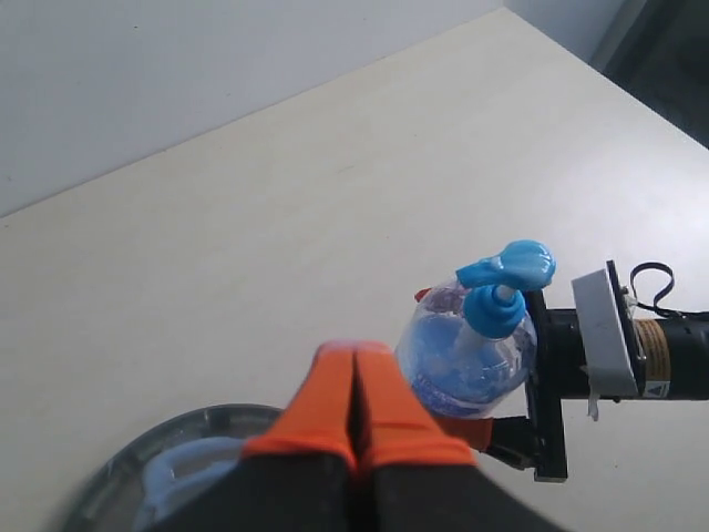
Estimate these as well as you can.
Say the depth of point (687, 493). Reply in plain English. The distance between the lens and point (687, 493) is 50.1 centimetres.
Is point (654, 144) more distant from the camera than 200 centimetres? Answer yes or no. No
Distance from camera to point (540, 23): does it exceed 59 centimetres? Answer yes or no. Yes
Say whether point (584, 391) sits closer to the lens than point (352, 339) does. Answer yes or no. Yes
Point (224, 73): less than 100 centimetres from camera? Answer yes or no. Yes
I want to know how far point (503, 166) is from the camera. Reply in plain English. In camera coordinates, point (503, 166) has a depth of 71.6 centimetres.
